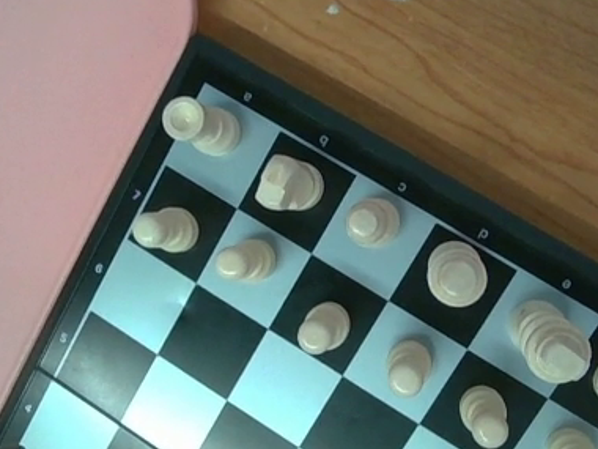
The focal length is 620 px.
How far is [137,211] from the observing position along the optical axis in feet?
0.77

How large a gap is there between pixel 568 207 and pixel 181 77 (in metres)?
0.15

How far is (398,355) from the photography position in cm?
20.1

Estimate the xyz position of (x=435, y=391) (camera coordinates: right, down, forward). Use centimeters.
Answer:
(4.7, 5.8, 20.8)

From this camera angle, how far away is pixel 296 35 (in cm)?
23.6

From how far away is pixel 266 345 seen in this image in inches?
8.75

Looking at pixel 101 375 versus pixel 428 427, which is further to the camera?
pixel 101 375

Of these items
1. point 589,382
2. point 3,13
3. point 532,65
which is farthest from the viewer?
point 3,13

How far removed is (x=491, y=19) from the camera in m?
0.22

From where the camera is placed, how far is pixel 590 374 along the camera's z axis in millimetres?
196

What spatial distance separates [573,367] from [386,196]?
8.7cm

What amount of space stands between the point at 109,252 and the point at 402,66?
5.07 inches

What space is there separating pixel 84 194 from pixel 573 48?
19.1 centimetres

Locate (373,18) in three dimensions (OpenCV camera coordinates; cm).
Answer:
(2.8, -7.5, 23.0)

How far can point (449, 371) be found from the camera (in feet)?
0.68

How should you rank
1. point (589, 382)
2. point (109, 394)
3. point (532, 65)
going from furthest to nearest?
point (109, 394) > point (532, 65) > point (589, 382)

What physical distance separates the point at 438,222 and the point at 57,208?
5.98 inches

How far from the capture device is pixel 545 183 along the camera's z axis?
0.707 feet

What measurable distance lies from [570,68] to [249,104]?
0.11 meters

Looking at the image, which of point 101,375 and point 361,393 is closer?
point 361,393

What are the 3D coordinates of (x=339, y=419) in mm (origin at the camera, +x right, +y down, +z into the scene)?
(14, 70, 216)

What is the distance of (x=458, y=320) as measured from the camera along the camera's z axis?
8.12 inches

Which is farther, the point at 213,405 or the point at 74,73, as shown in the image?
the point at 74,73
